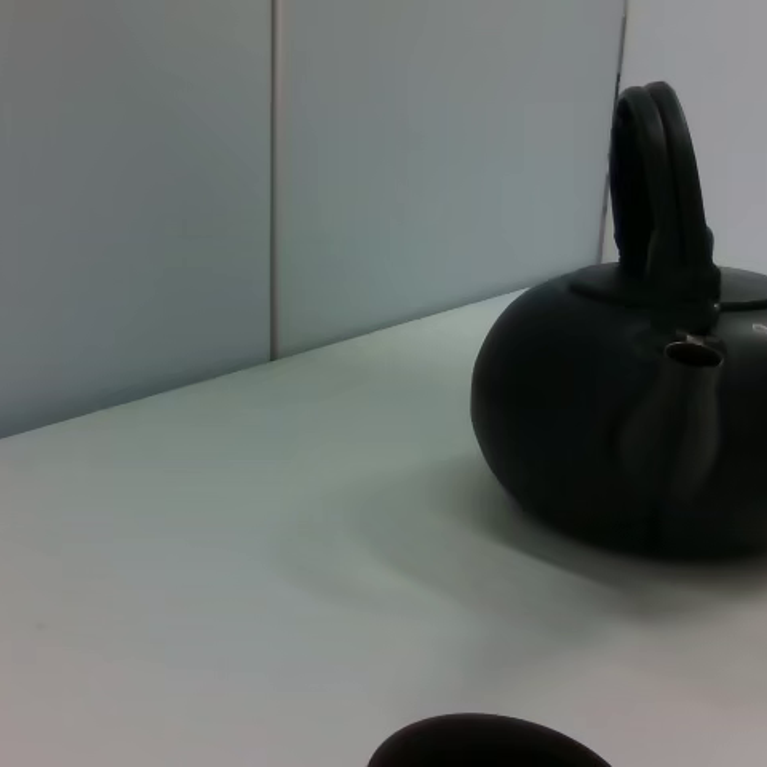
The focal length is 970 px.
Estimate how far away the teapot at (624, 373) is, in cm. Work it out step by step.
Real span ≈ 15.8 cm
Opposite edges: (624, 91), (624, 552)
Apparent span = 552 − 91 = 461 px
Distance = focal length × real span ÷ apparent span = 970 × 15.8 ÷ 461 = 33.2 cm
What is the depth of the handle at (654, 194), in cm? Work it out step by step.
Real span ≈ 7.7 cm
Opposite edges: (633, 88), (676, 302)
Apparent span = √((676 − 633)² + (302 − 88)²) = 218 px
Distance = focal length × real span ÷ apparent span = 970 × 7.7 ÷ 218 = 34.3 cm
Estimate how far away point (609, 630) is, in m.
0.297
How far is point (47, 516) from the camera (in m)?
0.380
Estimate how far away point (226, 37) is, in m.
0.514
